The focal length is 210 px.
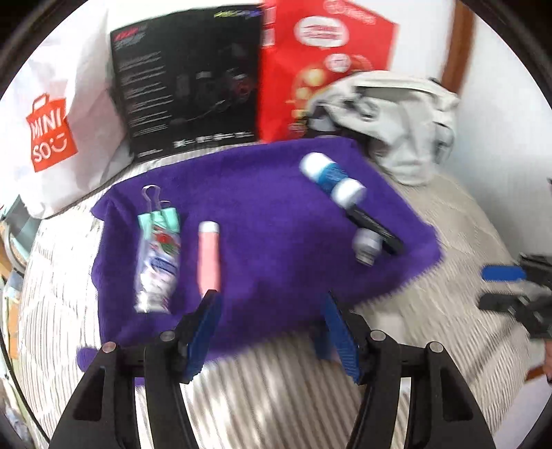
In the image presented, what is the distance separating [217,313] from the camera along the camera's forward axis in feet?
0.36

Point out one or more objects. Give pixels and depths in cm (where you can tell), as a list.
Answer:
- pink tube (209,257): 18.3 cm
- purple towel (269,221): 22.6 cm
- blue-and-white tube (332,180): 23.1 cm
- green binder clip (159,218)
- clear mint bottle (158,266)

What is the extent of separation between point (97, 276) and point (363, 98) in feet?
1.19

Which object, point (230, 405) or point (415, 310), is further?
point (415, 310)

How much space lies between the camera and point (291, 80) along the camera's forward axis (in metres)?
0.24

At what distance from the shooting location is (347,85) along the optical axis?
0.720 feet

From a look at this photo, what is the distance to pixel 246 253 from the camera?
201 mm

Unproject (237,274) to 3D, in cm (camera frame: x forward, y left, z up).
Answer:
(18.8, 3.2, -3.1)

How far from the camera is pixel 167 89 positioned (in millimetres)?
211

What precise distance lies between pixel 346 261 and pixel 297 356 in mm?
104

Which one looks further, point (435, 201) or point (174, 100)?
point (435, 201)

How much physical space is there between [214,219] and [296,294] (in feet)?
0.38

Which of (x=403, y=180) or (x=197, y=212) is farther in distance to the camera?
(x=403, y=180)

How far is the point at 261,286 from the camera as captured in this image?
0.601 ft

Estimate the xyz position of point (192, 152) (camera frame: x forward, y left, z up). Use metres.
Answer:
(0.305, 0.130, 0.141)

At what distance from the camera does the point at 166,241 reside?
171mm

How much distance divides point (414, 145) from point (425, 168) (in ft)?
0.16

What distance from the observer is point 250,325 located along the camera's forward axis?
16.1 centimetres
